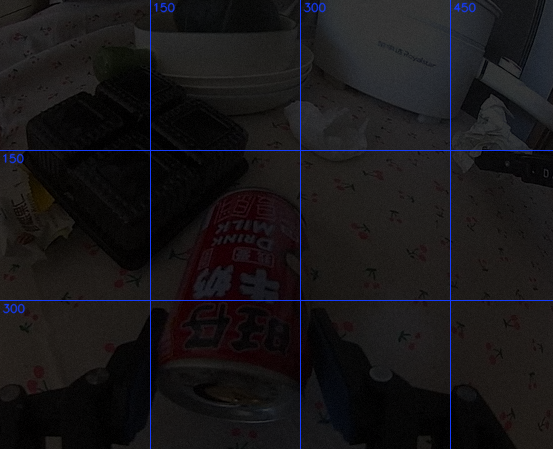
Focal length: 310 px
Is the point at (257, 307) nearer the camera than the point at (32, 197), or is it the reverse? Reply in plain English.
That would be the point at (257, 307).

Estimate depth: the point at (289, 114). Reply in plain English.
The point at (289, 114) sits about 23.8 cm away.

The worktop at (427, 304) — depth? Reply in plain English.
Looks like 15.6 cm.

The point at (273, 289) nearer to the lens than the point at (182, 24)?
yes

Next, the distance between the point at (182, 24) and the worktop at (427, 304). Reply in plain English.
Around 28.2 cm, point to point.

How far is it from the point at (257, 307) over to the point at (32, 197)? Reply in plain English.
About 15.2 cm.

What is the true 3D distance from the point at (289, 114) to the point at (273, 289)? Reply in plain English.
Around 17.9 cm, point to point.

